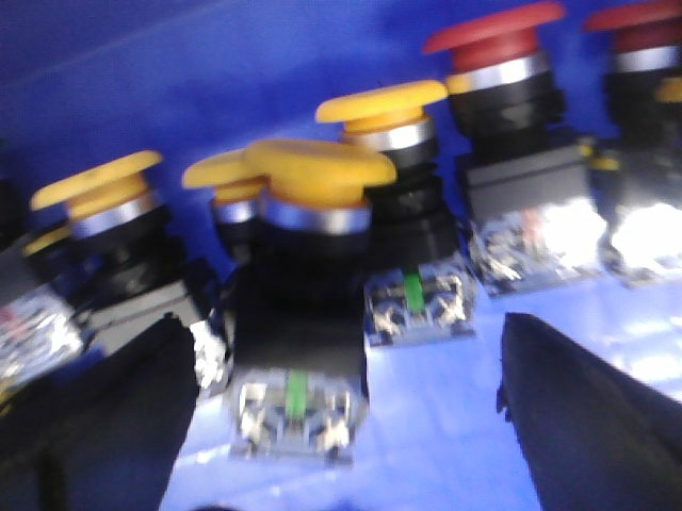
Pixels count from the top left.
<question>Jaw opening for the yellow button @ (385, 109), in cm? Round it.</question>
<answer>1 centimetre</answer>
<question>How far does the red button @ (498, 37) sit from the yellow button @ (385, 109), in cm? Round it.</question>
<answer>3 centimetres</answer>
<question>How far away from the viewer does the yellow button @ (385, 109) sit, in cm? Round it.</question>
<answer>14 centimetres</answer>
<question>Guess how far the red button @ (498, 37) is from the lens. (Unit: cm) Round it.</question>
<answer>14 centimetres</answer>
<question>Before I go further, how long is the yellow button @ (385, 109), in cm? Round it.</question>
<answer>3 centimetres</answer>
